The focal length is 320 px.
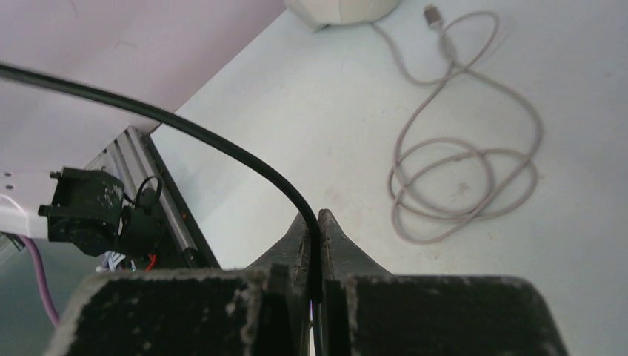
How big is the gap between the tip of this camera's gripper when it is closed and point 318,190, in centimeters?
25.2

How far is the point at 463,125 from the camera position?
1.196 feet

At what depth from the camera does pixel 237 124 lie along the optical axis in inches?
20.71

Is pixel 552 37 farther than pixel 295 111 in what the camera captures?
No

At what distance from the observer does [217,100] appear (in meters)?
0.583

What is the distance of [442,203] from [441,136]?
0.084m

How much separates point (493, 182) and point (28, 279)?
29.57 inches

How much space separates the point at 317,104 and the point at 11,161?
1.916 feet

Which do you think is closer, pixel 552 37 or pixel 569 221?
pixel 569 221

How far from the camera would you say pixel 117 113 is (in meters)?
0.639

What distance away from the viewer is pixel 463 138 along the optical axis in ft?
1.171

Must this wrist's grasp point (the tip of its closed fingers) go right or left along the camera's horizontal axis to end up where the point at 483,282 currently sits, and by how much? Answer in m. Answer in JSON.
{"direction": "right", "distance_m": 0.018}

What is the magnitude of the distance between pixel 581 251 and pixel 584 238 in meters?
0.012

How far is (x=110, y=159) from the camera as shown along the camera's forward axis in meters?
0.633

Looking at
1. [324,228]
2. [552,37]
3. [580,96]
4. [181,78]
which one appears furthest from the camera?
[181,78]

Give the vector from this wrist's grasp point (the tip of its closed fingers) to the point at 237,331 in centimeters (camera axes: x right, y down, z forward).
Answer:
(-0.7, -0.3, -11.9)

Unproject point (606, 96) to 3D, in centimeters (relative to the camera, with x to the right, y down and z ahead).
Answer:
(29.1, -8.3, 31.6)

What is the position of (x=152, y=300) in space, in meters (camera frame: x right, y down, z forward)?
(-0.017, 0.013, 0.033)

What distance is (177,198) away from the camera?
1.651ft

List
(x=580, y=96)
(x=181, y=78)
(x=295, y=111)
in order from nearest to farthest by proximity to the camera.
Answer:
(x=580, y=96), (x=295, y=111), (x=181, y=78)

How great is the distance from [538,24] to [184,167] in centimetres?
54.3

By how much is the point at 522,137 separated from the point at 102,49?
669mm

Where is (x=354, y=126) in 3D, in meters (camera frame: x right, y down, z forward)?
(0.050, -0.069, 0.427)

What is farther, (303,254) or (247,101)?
(247,101)

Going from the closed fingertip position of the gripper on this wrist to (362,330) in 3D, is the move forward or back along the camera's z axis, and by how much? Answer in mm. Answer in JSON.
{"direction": "back", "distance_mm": 119}

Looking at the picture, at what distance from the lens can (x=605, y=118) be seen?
30.8 centimetres

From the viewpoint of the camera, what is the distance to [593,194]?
0.282 m
